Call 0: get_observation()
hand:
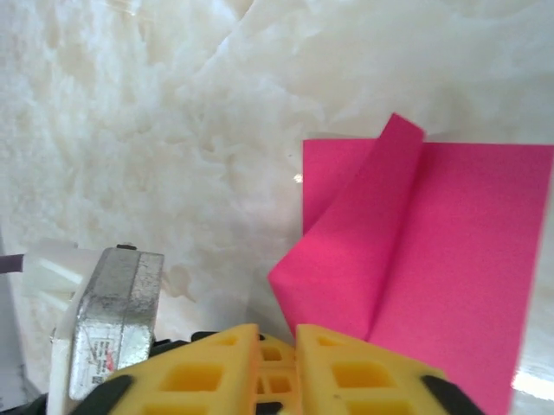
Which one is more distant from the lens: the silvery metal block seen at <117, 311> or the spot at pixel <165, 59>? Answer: The spot at pixel <165, 59>.
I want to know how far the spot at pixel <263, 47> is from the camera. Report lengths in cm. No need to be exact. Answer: 17 centimeters.
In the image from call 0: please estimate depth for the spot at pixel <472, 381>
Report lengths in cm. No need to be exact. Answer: 13 centimeters.
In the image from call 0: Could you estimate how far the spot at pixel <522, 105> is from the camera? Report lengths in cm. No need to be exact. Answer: 11 centimeters.
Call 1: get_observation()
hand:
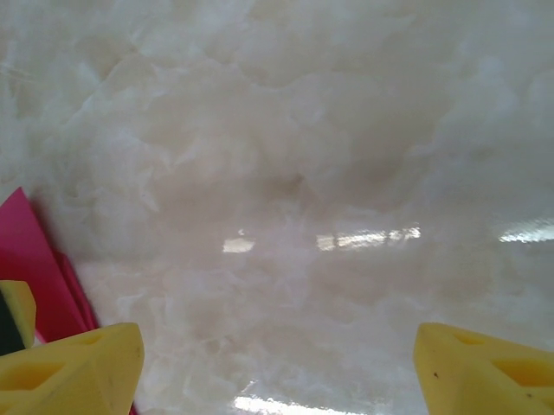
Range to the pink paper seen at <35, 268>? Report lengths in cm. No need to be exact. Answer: 22 centimeters.
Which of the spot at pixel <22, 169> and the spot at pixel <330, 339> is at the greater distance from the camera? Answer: The spot at pixel <22, 169>.
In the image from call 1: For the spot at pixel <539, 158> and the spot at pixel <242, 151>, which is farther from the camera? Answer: The spot at pixel <242, 151>.
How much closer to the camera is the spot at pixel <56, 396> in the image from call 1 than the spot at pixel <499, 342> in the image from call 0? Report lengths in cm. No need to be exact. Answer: 7 centimeters.
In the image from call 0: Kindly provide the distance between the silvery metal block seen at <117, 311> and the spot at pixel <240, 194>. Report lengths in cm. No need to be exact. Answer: 11 centimeters.
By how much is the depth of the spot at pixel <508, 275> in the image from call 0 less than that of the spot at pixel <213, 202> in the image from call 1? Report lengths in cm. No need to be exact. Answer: 5 centimeters.
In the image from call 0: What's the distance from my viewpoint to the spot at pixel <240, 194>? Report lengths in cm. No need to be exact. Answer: 20 centimeters.
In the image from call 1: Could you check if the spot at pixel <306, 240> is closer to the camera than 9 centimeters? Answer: No.
